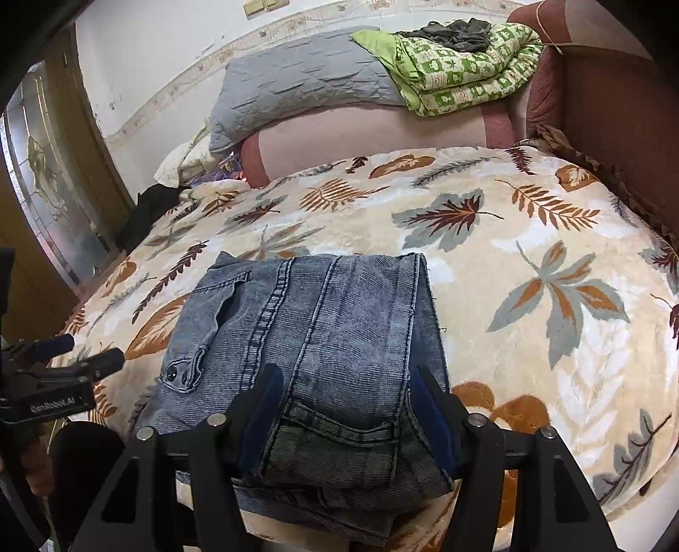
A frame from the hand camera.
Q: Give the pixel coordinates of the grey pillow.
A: 306,85
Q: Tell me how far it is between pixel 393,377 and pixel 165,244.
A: 626mm
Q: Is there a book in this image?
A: no
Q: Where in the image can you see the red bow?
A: not in the image
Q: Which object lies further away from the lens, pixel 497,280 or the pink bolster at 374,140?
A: the pink bolster at 374,140
